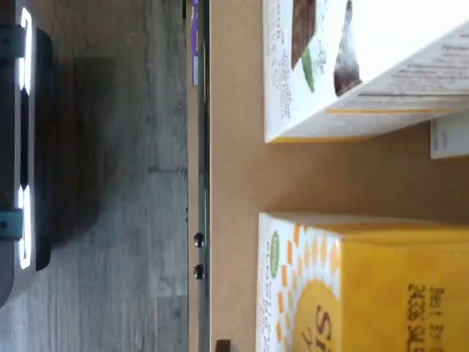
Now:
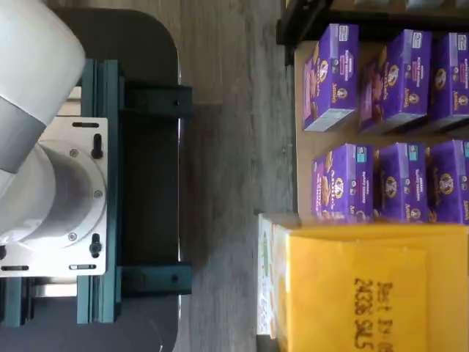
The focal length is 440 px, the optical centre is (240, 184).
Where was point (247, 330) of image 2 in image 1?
[139, 287]
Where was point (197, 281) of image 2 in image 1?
[87, 239]
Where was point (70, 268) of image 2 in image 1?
out of view
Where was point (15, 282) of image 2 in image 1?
out of view
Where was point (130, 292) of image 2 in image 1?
out of view
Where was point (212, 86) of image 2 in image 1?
[105, 39]
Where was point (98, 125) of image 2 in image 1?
out of view
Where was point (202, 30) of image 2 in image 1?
out of view
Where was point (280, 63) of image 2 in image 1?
[178, 15]
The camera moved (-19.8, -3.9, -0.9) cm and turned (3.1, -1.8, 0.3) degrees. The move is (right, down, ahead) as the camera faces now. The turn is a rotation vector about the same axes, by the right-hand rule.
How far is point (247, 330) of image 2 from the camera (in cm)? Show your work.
Same point in image 1: (139, 287)
Lens distortion: small
With the camera's turn undone = (139, 287) rotated by (-3.1, 1.8, -0.3) degrees = (153, 312)
Parallax in x = 153 − 247 = -94 px
Pixels from centre = 153 − 240 = -87 px
Depth = (focal length × move right − pixels from centre × move ahead) ÷ parallax = (440 × (-19.8) − (-87) × (-0.9)) ÷ (-94) = (-8712 − 78.3) ÷ (-94) = -8790.3 ÷ (-94) = 93.5 cm
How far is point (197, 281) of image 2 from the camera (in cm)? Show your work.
Same point in image 1: (87, 239)
Lens distortion: small
With the camera's turn undone = (87, 239) rotated by (-3.1, 1.8, -0.3) degrees = (101, 263)
Parallax in x = 101 − 197 = -96 px
Pixels from centre = 101 − 240 = -139 px
Depth = (focal length × move right − pixels from centre × move ahead) ÷ parallax = (440 × (-19.8) − (-139) × (-0.9)) ÷ (-96) = (-8712 − 125.1) ÷ (-96) = -8837.1 ÷ (-96) = 92.1 cm
